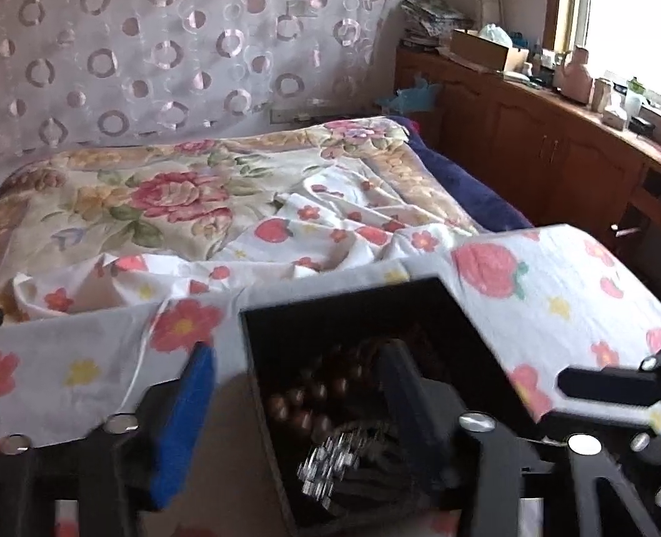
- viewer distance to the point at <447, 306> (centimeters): 23
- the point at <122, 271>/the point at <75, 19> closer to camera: point at <122, 271>
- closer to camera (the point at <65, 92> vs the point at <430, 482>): point at <430, 482>
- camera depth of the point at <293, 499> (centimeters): 16
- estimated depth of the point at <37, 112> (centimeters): 137
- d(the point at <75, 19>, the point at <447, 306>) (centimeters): 194
